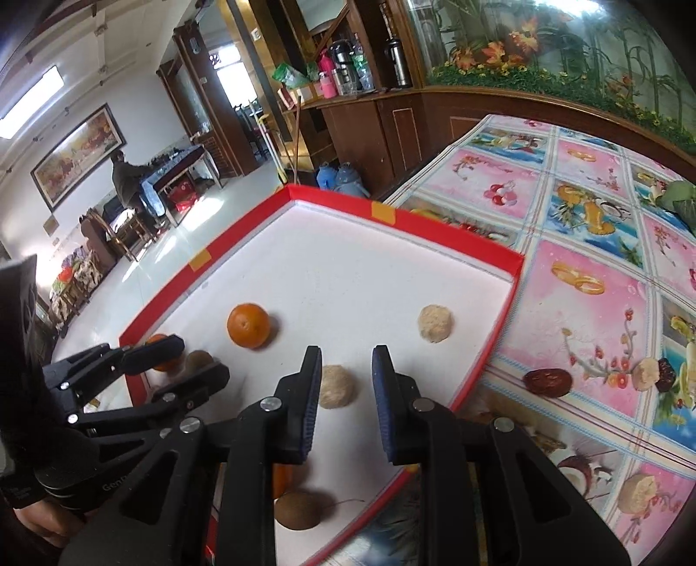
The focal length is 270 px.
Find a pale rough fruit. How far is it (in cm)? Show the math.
Position in the image: (433, 319)
Endpoints: (435, 304), (435, 342)
Size in the image = 342 − 304 = 38 px
Real size ≈ 2.3 cm
Distance from the camera = focal length × real size / size in the image = 270 × 2.3 / 38 = 16.3 cm
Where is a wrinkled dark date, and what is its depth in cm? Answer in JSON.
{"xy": [554, 382], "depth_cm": 11.0}
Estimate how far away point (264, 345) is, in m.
0.189
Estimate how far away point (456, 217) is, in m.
0.243
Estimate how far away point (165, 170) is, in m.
2.588
